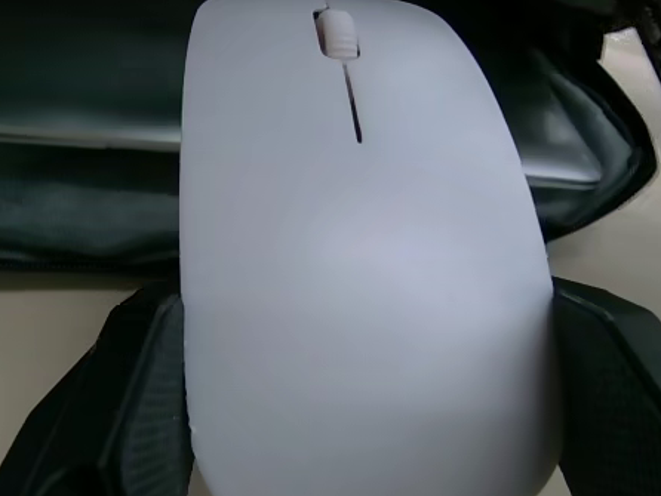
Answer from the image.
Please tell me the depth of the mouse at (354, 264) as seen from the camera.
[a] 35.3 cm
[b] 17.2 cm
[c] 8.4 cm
c
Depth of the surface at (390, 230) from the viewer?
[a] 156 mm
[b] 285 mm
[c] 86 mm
c
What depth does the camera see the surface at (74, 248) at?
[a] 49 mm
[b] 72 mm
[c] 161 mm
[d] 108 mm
c
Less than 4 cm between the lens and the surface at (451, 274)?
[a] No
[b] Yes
a
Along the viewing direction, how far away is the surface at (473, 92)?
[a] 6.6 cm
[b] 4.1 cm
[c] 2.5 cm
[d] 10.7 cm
d
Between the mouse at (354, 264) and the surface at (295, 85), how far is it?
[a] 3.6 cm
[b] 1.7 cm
a
